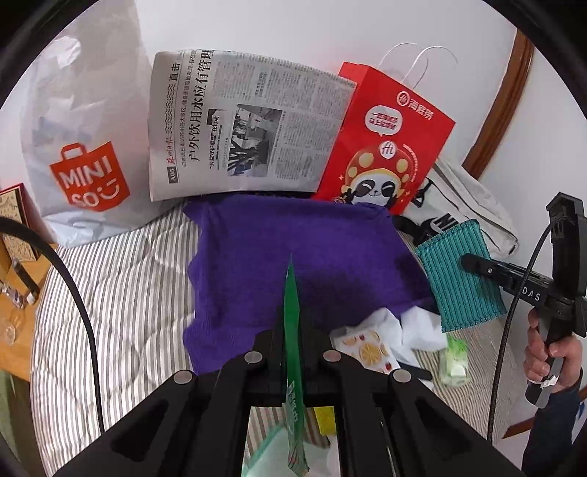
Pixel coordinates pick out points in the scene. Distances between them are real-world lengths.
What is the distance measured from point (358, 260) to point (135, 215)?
34.3 centimetres

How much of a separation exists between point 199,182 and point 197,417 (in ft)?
0.87

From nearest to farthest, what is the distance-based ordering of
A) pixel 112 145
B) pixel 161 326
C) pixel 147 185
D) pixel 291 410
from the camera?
pixel 291 410 < pixel 112 145 < pixel 161 326 < pixel 147 185

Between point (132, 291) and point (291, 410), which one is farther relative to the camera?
point (132, 291)

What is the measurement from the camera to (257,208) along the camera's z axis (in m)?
0.34

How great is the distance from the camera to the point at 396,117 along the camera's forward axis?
28.8 centimetres

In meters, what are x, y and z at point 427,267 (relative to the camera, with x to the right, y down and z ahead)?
(0.162, 0.015, 0.230)

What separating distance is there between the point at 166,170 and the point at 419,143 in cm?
41.2

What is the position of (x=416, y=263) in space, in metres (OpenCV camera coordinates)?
(0.217, 0.016, 0.344)

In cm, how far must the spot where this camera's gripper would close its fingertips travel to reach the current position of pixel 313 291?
16.3

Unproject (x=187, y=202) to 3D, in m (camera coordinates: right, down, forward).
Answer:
(-0.154, -0.078, 0.306)

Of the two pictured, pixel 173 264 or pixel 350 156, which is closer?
pixel 173 264

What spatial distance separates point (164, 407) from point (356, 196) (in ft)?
1.34

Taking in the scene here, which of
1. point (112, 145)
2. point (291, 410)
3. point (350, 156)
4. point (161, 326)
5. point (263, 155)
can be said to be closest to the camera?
point (291, 410)

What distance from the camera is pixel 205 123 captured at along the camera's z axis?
23.7 cm

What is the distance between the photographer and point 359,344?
22.2cm

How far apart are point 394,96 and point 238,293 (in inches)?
14.37

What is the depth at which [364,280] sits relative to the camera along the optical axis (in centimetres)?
32.6

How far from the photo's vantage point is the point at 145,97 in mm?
158

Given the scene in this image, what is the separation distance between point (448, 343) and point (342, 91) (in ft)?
1.33

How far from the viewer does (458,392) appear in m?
0.23

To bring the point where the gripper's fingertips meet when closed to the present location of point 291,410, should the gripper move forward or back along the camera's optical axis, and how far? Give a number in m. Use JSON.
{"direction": "back", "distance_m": 0.064}

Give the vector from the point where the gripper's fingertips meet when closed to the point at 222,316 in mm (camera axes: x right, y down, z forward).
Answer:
(-66, 26, 78)

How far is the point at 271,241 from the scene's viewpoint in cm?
32.7

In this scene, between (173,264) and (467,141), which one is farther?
(467,141)

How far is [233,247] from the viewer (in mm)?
297

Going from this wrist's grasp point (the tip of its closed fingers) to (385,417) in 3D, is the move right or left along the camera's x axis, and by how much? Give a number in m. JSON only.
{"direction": "right", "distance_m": 0.031}
